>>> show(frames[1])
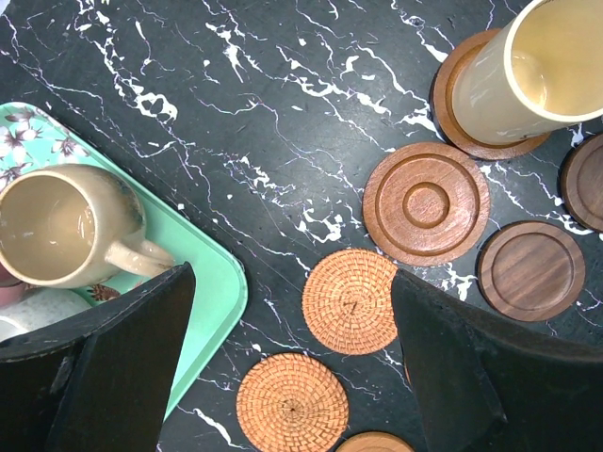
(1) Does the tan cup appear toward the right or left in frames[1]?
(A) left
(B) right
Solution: A
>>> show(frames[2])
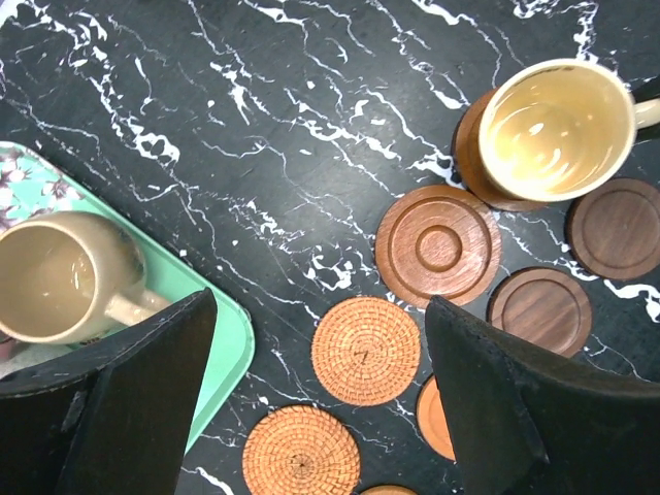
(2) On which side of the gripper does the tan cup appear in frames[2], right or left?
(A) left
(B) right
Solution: B
